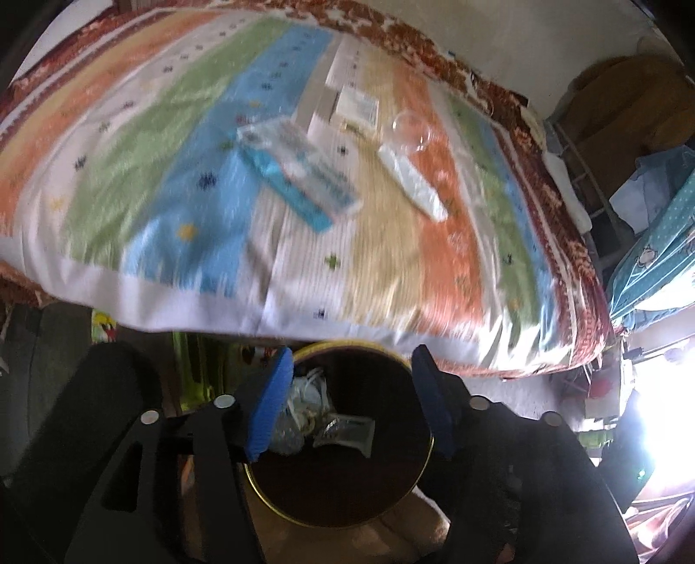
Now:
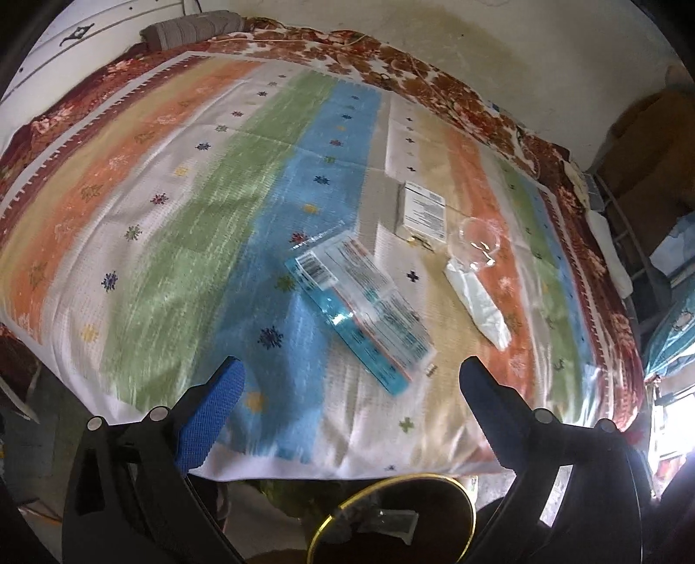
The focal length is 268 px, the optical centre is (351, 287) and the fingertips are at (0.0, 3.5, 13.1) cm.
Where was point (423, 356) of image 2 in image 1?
[350, 205]
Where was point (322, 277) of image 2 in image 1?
[257, 140]
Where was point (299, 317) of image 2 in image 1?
[234, 166]
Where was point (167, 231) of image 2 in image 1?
[133, 123]
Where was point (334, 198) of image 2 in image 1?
[276, 97]
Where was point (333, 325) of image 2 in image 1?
[264, 175]
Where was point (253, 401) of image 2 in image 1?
[185, 232]
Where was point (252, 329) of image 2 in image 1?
[193, 176]
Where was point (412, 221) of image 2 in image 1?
[344, 111]
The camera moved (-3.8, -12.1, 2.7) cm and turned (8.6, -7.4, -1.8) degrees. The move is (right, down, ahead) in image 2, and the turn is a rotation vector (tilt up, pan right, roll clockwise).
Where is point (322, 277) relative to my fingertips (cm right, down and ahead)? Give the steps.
Same point in image 1: (257, 140)
Lens distortion: too large to triangulate
Estimated depth ≈ 28.0 cm
Right of the camera = (x - centre x) × depth / focal length = (322 - 351) × 28.0 / 268 = -3.0 cm
Down from the camera = (y - centre y) × depth / focal length = (277 - 287) × 28.0 / 268 = -1.0 cm
From the fingertips = (right, down, depth) - fingertips = (-3.0, -1.0, 28.0) - (0.0, 3.5, 13.1) = (-3.0, -4.5, 14.9) cm
Between the fingers? no
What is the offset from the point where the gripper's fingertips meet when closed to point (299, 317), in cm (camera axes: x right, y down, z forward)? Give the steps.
Same point in image 1: (234, 166)
Lens distortion: too large to triangulate
Estimated depth ≈ 25.2 cm
Right of the camera = (x - centre x) × depth / focal length = (299 - 351) × 25.2 / 268 = -4.9 cm
Down from the camera = (y - centre y) × depth / focal length = (317 - 287) × 25.2 / 268 = 2.8 cm
From the fingertips = (right, down, depth) - fingertips = (-4.9, 2.8, 25.2) - (0.0, 3.5, 13.1) = (-4.9, -0.7, 12.1) cm
Between the fingers? no
